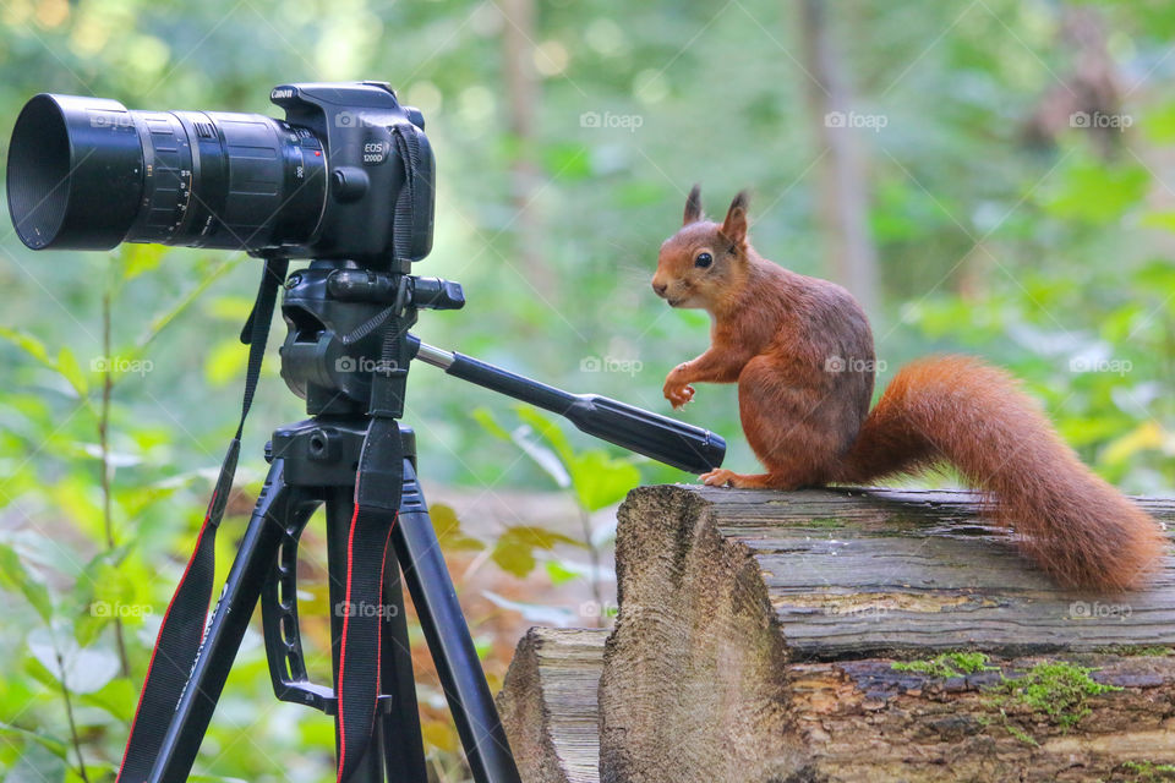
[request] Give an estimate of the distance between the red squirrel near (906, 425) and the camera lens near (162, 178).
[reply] 18.0 inches
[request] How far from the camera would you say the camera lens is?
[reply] 37.2 inches
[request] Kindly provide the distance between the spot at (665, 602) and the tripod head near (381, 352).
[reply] 8.7 inches
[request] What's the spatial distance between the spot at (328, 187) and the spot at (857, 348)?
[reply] 13.4 inches
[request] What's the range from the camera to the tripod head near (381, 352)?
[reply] 38.8 inches
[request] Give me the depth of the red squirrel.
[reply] 40.2 inches
